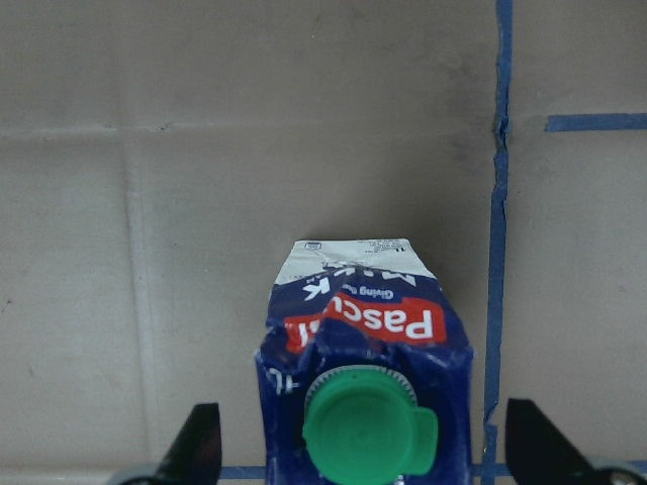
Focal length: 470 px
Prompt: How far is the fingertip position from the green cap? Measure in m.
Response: 0.039m

